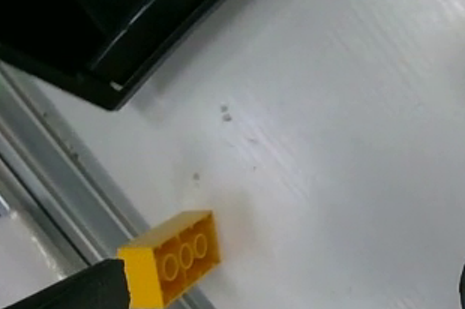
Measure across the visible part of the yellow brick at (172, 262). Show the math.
Real size ≈ 3.7 cm
Edge pixels: (152, 228), (188, 290)
Apparent size = sqrt((188 - 152)^2 + (290 - 228)^2) = 72 px
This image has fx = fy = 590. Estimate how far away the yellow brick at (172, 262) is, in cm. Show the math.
Depth = focal length * real size / apparent size = 590 * 3.7 / 72 = 30.3 cm
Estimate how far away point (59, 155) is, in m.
0.360
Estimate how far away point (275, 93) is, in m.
0.302
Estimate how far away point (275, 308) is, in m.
0.335
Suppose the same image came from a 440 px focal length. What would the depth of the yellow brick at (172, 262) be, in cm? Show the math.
Depth = focal length * real size / apparent size = 440 * 3.7 / 72 = 22.6 cm
